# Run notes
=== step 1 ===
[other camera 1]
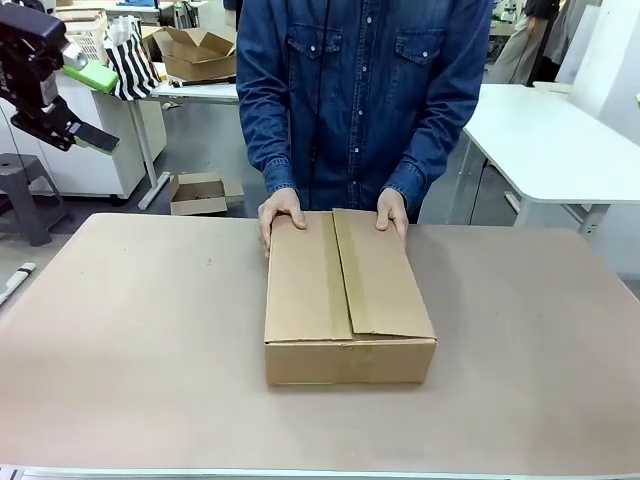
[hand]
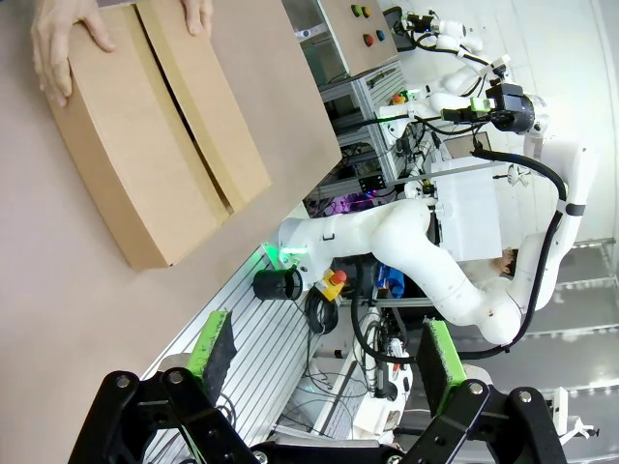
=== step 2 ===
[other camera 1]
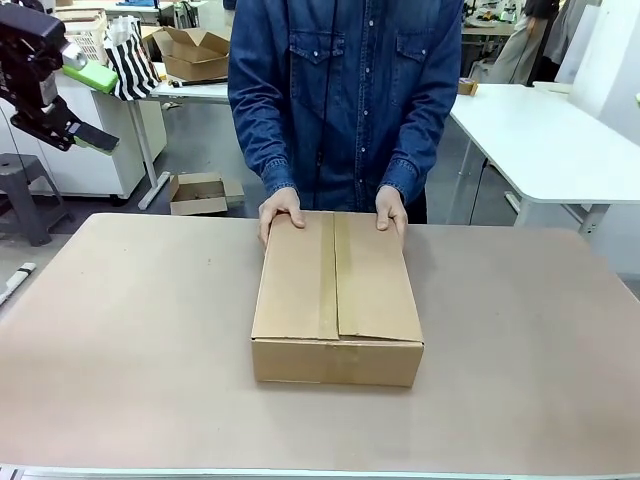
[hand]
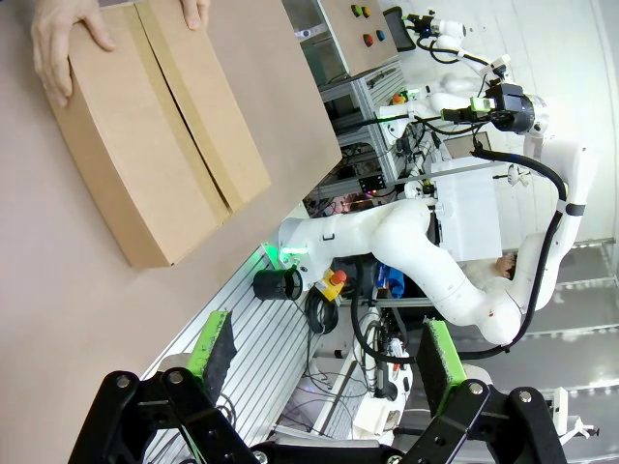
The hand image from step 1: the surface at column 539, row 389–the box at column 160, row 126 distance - 310.1 cm
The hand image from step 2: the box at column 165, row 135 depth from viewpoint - 41.6 cm
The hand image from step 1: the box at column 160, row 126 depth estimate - 40.8 cm
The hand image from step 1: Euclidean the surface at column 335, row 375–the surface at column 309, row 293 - 27.4 cm
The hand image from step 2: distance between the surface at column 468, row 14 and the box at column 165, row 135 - 312.4 cm
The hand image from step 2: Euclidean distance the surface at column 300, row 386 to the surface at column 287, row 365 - 12.3 cm
